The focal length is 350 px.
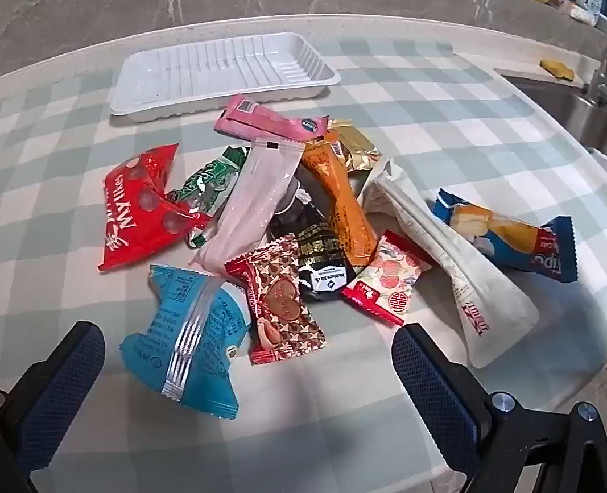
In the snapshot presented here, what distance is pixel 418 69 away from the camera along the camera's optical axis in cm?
51.1

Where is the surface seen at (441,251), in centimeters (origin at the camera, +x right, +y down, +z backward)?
(9.2, 0.4, -22.3)

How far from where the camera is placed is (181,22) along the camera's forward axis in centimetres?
45.4

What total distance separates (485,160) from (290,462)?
0.358 meters

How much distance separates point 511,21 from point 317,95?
611mm

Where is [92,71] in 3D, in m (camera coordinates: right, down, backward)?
(-0.332, -0.284, -0.447)

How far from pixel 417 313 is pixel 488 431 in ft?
0.574

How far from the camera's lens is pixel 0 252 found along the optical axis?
235 millimetres

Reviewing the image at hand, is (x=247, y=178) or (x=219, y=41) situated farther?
(x=219, y=41)

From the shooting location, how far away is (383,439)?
17.9 centimetres

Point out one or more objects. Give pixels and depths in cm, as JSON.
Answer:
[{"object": "white label", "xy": [327, 279], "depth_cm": 23.1}, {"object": "white ribbed plastic tray", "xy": [224, 71], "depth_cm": 45.9}, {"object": "green-and-white checked tablecloth", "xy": [457, 106], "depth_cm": 43.7}]

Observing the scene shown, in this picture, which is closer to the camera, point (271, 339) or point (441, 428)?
point (441, 428)

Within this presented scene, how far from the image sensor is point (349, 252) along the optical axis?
25.5cm

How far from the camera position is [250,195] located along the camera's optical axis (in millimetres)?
243

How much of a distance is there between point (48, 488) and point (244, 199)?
0.775 feet

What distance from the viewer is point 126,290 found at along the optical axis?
0.229 metres

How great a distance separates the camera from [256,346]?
210mm

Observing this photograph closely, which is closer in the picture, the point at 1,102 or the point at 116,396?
the point at 116,396
